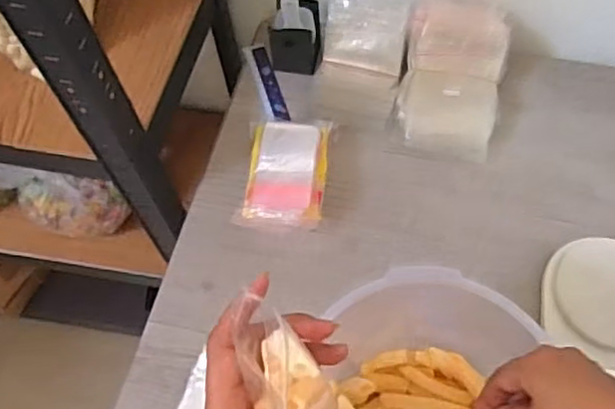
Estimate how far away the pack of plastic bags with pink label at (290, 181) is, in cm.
71.6
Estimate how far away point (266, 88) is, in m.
0.817
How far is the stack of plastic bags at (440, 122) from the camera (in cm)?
76.1
